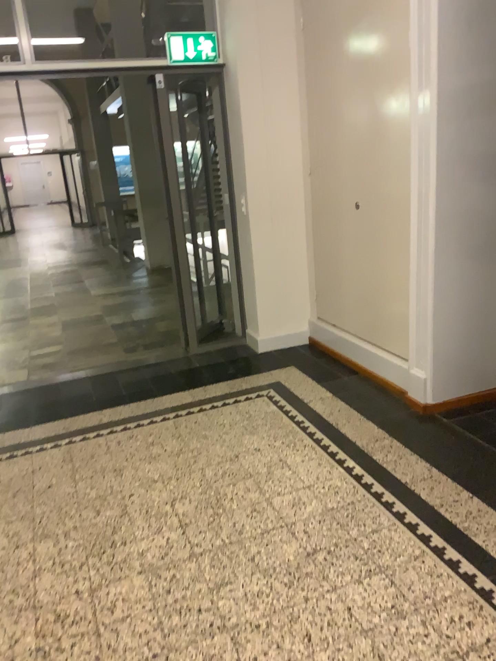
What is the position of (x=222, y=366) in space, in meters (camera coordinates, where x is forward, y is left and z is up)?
(4.19, 0.19, -0.33)

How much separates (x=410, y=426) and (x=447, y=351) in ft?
1.52

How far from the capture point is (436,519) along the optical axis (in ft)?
7.38

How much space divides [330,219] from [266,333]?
1055 millimetres

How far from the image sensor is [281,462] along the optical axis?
279 cm

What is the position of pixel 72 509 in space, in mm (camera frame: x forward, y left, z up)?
(2537, 806, -856)

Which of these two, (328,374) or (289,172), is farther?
(289,172)

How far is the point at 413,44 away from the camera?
269cm

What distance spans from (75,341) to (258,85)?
2.68 meters

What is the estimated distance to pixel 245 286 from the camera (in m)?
4.31

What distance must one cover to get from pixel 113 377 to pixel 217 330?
1070 mm

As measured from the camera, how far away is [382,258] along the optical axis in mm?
3354

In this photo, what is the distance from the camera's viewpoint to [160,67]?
3.96m

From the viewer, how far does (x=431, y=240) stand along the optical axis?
2.90 metres

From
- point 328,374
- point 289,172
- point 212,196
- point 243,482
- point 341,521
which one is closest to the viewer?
point 341,521

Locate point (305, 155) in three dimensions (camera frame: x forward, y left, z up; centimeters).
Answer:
(412, -43, 126)

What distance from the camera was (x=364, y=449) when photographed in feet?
9.28

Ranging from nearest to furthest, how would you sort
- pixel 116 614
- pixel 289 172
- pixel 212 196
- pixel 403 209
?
1. pixel 116 614
2. pixel 403 209
3. pixel 289 172
4. pixel 212 196

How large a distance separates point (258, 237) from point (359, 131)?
1132 millimetres

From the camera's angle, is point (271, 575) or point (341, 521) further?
point (341, 521)

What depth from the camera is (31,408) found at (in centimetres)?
371

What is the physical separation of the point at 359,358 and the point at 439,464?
126 cm

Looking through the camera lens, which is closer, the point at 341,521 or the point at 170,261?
the point at 341,521
